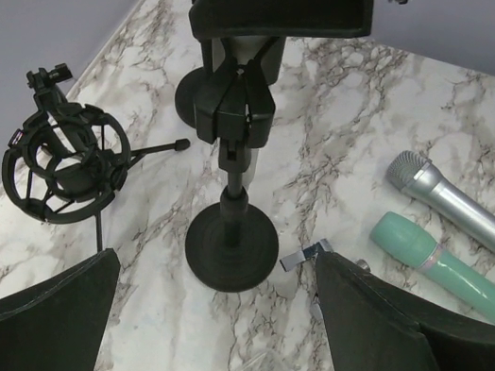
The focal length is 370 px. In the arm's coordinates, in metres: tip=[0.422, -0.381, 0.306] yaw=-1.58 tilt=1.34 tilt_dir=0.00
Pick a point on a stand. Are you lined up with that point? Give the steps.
Stand: at (232, 254)
Where the gripper would land, going straight down: (239, 349)
Gap right in the image ≈ -0.006 m
Gap up in the image ≈ 0.101 m
Image right, in the arm's axes = (cos(yaw), sin(yaw)) = (cos(-1.58), sin(-1.58)) = (-0.009, -1.000)
Image up, in the arm's axes = (-sin(yaw), cos(yaw)) = (1.000, -0.009)
Move = gap right × image right + gap up × image up = -0.006 × (-0.009, -1.000) + 0.101 × (1.000, -0.009) = (0.101, 0.005) m
Goal = tip + move = (0.422, -0.381) + (0.101, 0.005) = (0.523, -0.376) m
Distance to move = √(0.101² + 0.005²) = 0.101 m
Lined up (within 0.02 m)? 0.101 ≥ 0.02, so no
